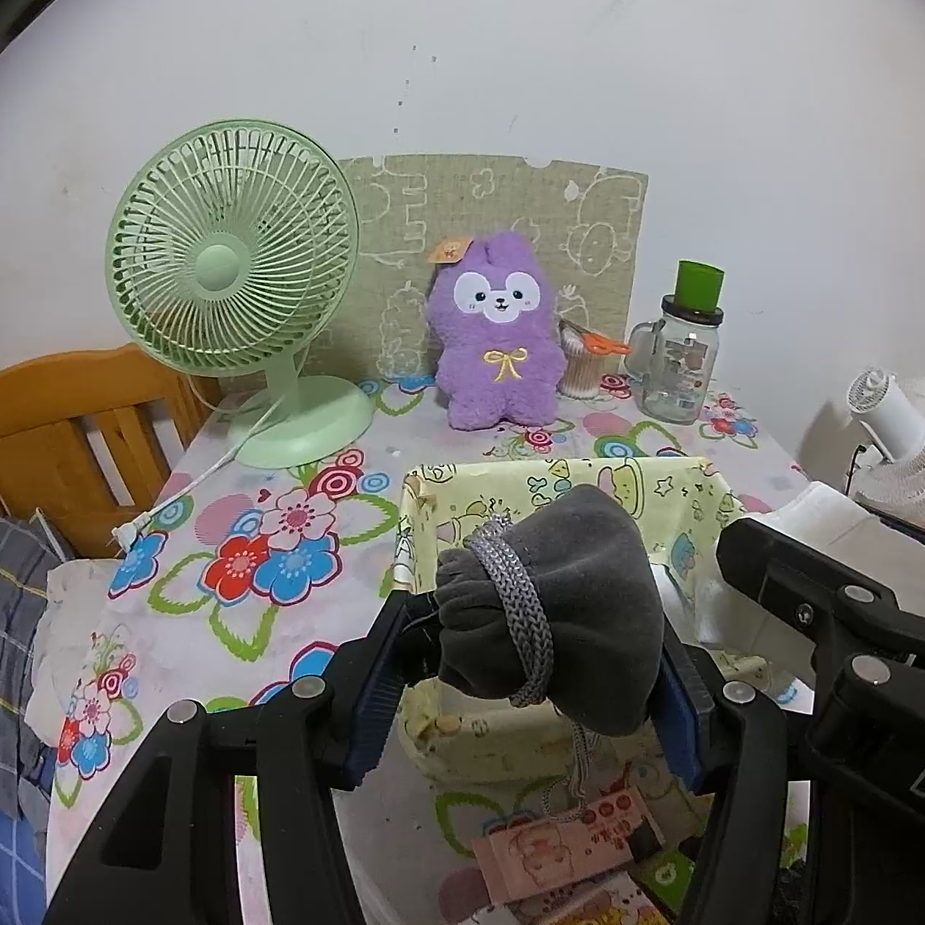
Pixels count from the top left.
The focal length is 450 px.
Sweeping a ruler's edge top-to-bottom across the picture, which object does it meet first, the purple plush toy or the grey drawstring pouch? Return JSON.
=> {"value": "the purple plush toy"}
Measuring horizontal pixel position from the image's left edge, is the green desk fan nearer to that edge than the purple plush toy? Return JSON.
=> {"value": "yes"}
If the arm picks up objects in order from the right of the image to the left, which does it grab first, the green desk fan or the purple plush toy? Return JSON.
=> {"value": "the purple plush toy"}
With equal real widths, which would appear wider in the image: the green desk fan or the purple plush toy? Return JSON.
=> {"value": "the green desk fan"}
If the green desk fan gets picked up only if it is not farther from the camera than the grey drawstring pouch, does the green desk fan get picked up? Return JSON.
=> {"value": "no"}
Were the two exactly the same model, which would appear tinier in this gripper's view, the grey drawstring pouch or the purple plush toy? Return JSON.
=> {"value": "the purple plush toy"}
